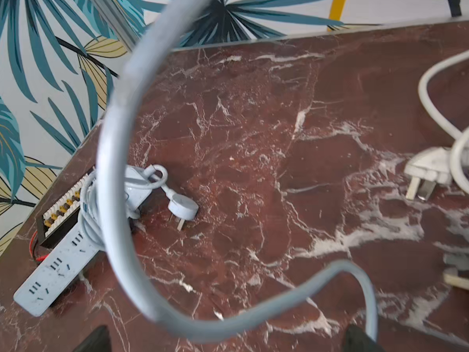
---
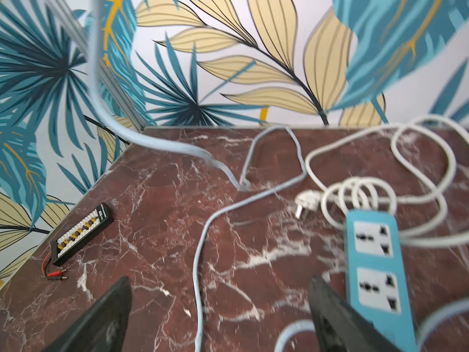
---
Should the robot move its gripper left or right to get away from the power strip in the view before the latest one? right
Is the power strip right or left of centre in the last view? right
